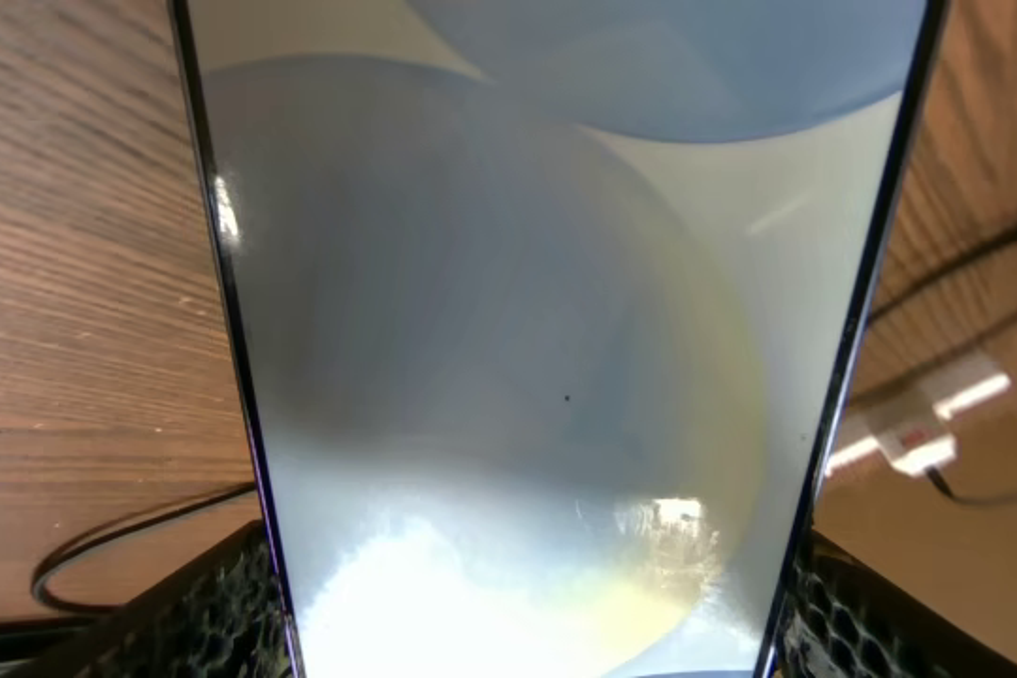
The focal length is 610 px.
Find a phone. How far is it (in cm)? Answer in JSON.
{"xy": [541, 339], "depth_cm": 7.6}
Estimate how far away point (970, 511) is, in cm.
77.2
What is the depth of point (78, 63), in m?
0.106
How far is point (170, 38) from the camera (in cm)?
10.7
